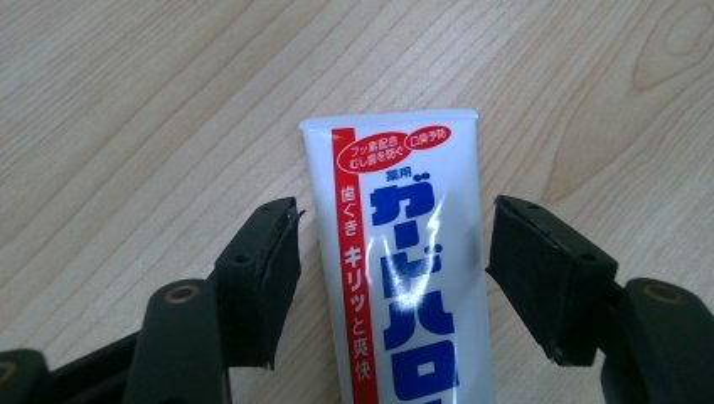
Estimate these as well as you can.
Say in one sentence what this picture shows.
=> It shows a white tube of toothpaste with Japanese lettering lying between two black gripper fingers on a light wood-grain surface.
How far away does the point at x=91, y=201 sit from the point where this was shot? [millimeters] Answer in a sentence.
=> The point at x=91, y=201 sits about 130 mm away.
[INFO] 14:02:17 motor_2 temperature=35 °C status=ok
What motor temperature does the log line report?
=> 35 °C
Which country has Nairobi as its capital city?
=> Kenya
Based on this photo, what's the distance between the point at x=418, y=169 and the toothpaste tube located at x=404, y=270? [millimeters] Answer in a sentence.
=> They're about 33 mm apart.
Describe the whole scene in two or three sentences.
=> A white toothpaste tube with blue and red Japanese writing lies on a light wood-grain surface. Two black gripper fingers reach in from the lower left and lower right, one on each side of the tube.
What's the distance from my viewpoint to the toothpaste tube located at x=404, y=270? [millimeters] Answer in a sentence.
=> Its depth is about 105 mm.
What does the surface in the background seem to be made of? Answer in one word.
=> Wood
